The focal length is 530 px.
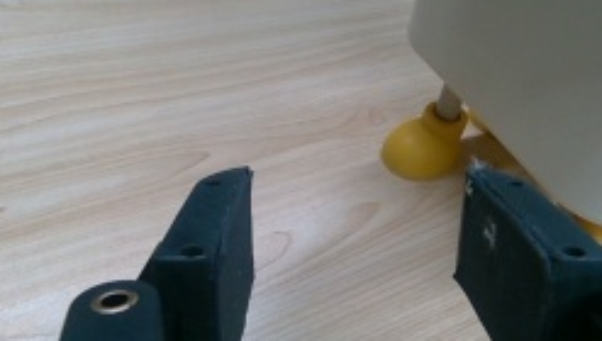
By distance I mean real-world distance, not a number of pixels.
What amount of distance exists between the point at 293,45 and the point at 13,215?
20.2 centimetres

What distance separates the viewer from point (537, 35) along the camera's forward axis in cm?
17.8

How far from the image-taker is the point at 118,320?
0.207ft

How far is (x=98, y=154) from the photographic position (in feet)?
0.88

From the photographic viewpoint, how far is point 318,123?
0.31m

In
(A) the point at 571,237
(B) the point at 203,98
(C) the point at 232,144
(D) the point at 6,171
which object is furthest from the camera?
(B) the point at 203,98

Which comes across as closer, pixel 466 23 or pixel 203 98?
pixel 466 23

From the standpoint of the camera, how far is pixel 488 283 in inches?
3.51

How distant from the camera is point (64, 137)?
0.893 ft

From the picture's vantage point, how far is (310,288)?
233 millimetres

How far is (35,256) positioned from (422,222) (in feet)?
0.59

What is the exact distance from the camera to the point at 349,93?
12.97 inches

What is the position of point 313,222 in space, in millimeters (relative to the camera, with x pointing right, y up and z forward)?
(6, -26, 258)

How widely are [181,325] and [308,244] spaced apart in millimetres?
177

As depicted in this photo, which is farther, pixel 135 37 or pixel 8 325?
pixel 135 37

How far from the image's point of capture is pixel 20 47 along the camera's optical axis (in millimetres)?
315

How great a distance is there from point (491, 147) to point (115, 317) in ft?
0.94

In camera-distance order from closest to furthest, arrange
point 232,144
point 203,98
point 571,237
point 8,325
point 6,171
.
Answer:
1. point 571,237
2. point 8,325
3. point 6,171
4. point 232,144
5. point 203,98

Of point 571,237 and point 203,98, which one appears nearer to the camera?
point 571,237

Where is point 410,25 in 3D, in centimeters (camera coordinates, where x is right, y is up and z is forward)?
(5.0, 6.6, 24.4)

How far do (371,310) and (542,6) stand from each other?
137 mm

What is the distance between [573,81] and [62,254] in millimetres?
209

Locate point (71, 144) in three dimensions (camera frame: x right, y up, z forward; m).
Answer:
(-0.116, 0.013, 0.269)
